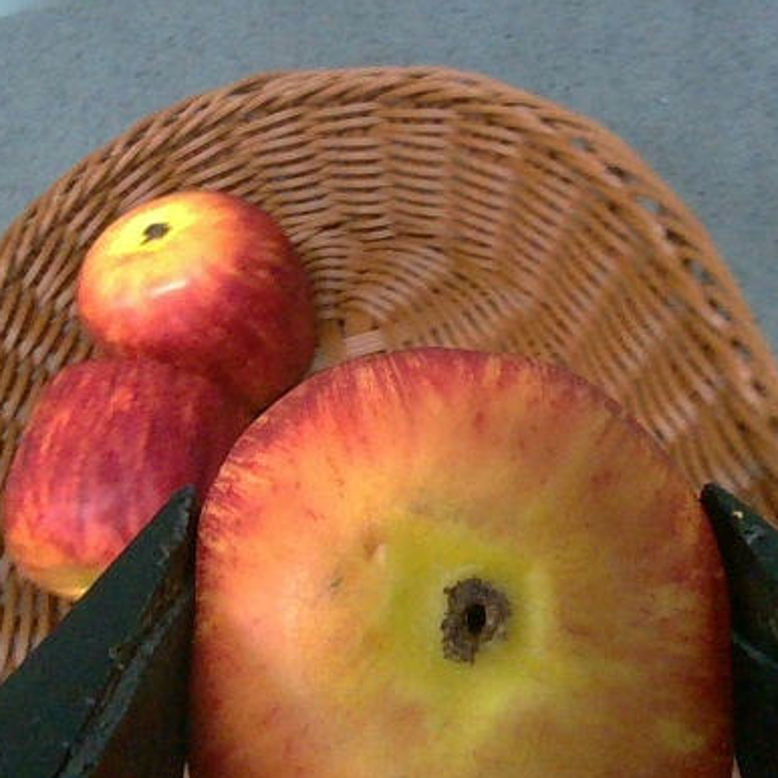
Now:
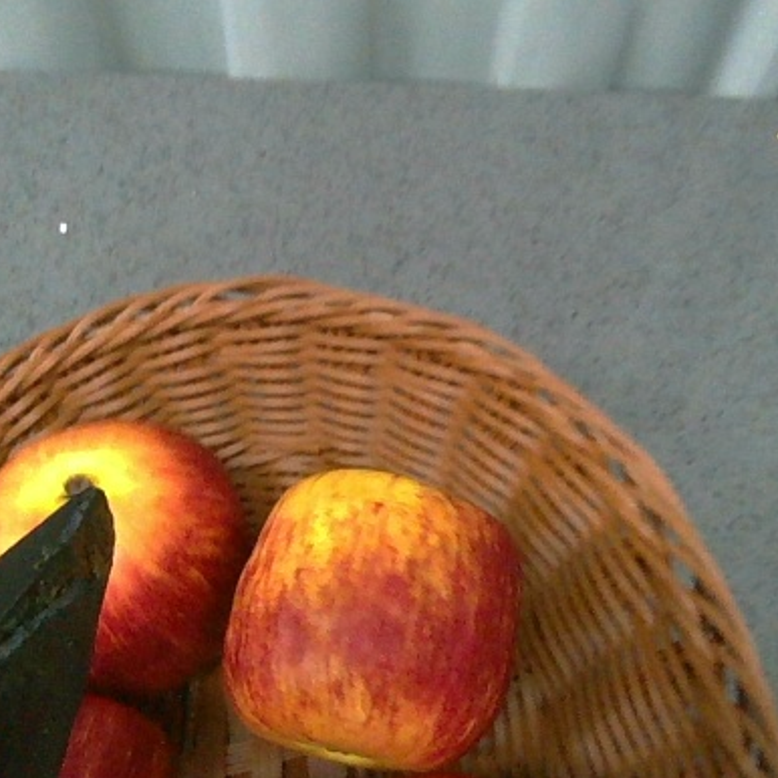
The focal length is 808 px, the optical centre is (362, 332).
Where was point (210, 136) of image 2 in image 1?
[205, 21]
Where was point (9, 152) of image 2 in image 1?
[36, 74]
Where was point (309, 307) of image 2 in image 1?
[302, 86]
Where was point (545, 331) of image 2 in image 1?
hidden
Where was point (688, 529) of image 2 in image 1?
[645, 168]
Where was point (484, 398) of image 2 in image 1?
[465, 124]
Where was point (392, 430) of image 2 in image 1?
[399, 182]
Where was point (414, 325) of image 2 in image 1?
[392, 79]
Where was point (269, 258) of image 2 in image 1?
hidden
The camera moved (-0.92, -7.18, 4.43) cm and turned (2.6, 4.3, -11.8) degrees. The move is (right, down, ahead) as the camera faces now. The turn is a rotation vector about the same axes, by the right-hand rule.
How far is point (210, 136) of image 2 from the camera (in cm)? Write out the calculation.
In image 1: (205, 21)
Lens distortion: small
Corrected for the turn = (205, 21) rotated by (-2.6, -4.3, 11.8) degrees = (208, 27)
Disparity in y = 27 - 136 = -109 px
Pixels from centre = 27 - 332 = -305 px
Depth = (focal length * move down - pixels from centre * move ahead) / disparity = (808 * (-7.18) - (-305) * 4.43) / (-109) = (-5801.44 - (-1351.15)) / (-109) = -4450.29 / (-109) = 40.8 cm
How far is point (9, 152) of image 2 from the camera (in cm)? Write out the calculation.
In image 1: (36, 74)
Lens distortion: small
Corrected for the turn = (36, 74) rotated by (-2.6, -4.3, 11.8) degrees = (27, 38)
Disparity in y = 38 - 152 = -114 px
Pixels from centre = 38 - 332 = -294 px
Depth = (focal length * move down - pixels from centre * move ahead) / disparity = (808 * (-7.18) - (-294) * 4.43) / (-114) = (-5801.44 - (-1302.42)) / (-114) = -4499.02 / (-114) = 39.5 cm
